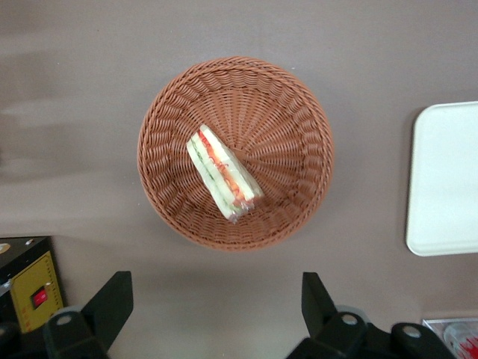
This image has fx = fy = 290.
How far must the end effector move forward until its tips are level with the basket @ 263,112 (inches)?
12.2
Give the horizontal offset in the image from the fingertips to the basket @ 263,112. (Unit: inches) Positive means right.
1.9
